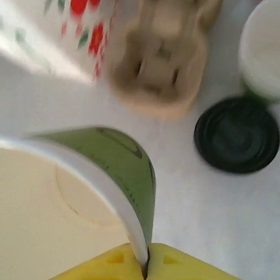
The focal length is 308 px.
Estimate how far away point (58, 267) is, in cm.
14.2
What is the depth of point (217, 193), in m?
0.399
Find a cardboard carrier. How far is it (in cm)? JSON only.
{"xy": [162, 42], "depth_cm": 36.0}
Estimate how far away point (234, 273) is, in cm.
38.7
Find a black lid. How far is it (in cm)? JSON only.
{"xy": [237, 134], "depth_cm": 36.9}
